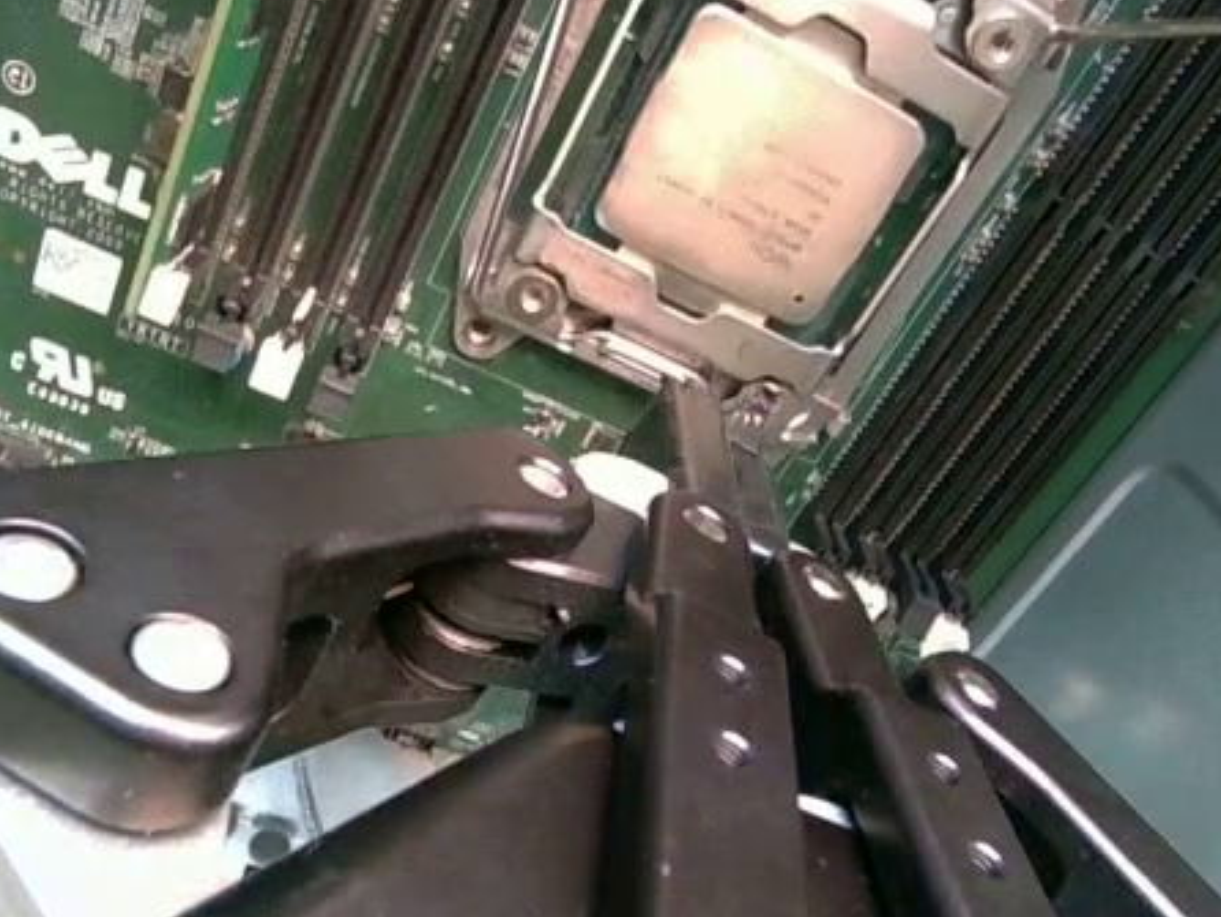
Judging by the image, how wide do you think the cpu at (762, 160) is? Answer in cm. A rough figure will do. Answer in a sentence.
The real width of the cpu at (762, 160) is roughly 4 centimeters.
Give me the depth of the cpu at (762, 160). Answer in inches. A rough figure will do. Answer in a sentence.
Along the camera's viewing axis, the cpu at (762, 160) is 7 inches out.
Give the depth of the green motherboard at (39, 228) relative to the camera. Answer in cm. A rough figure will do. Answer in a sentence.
The green motherboard at (39, 228) lies at roughly 18 centimeters from the camera.
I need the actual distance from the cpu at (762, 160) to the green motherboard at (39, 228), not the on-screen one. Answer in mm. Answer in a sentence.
As the crow flies, the cpu at (762, 160) to the green motherboard at (39, 228) is 121 millimeters.
